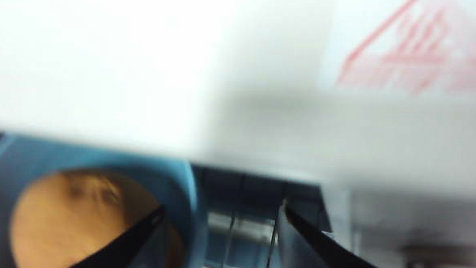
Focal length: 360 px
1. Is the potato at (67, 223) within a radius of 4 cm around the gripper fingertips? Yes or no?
no
